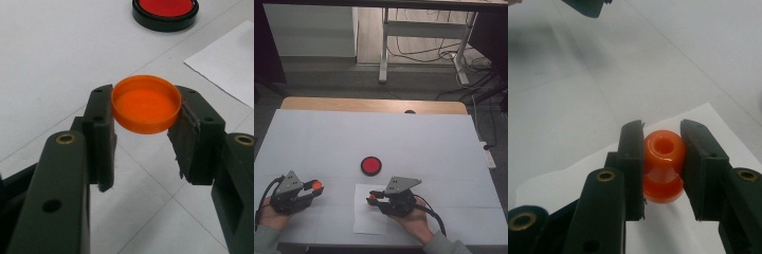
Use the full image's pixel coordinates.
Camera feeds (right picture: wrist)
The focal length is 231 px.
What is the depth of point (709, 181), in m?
0.068
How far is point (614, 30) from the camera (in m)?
0.276
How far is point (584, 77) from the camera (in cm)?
22.0
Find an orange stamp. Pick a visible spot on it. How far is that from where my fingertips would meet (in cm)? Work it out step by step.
Where the fingertips would meet: at (660, 140), depth ~ 11.2 cm
Orange stamp: at (662, 164), depth ~ 8.2 cm
Ahead = object depth - fingertip depth = 8.2 - 11.2 = -3.0 cm
Right of the fingertips ~ -0.1 cm
Down from the fingertips ~ 0.7 cm
Distance = sqrt(ahead**2 + right**2 + down**2) = sqrt((-3.0)**2 + (-0.1)**2 + 0.7**2) = 3.1 cm
